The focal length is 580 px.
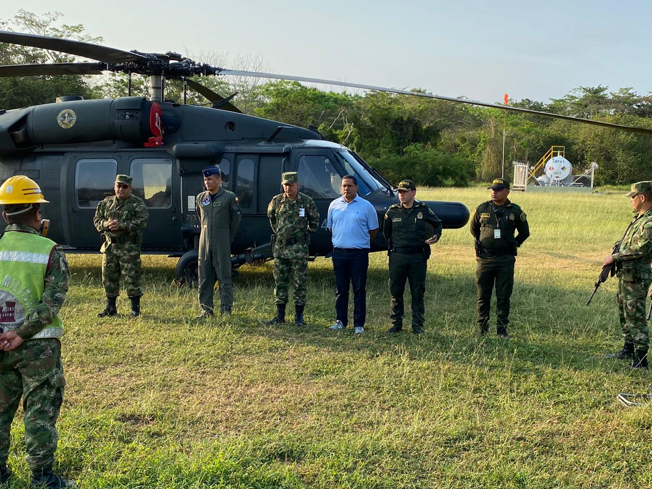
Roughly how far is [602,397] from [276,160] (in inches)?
201

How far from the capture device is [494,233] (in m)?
5.85

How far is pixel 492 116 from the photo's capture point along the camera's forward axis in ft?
206

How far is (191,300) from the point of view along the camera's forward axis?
7.26 metres

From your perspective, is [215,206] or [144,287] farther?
[144,287]

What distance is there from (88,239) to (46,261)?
5.87 meters

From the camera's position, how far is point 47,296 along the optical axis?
284 centimetres

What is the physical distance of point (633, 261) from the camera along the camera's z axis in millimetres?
5137

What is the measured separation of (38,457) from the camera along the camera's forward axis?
9.46 ft

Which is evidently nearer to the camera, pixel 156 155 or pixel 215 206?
pixel 215 206

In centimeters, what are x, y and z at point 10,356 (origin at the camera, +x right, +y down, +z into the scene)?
(-153, 54, 283)

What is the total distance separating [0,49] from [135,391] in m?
28.3

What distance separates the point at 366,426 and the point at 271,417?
25.7 inches

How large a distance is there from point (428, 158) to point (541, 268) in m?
28.9

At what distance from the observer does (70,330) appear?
595 centimetres

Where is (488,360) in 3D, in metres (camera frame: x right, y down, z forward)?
(1.44, 1.03, 5.16)

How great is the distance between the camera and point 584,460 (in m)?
3.43

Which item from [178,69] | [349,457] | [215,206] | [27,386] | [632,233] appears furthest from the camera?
[178,69]

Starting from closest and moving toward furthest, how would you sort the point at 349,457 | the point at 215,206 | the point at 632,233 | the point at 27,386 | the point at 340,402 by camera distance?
the point at 27,386, the point at 349,457, the point at 340,402, the point at 632,233, the point at 215,206

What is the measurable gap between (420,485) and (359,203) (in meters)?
3.54

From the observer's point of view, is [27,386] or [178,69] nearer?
[27,386]

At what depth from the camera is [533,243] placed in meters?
13.0

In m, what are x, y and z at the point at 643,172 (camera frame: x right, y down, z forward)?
(24.89, -5.61, 45.66)
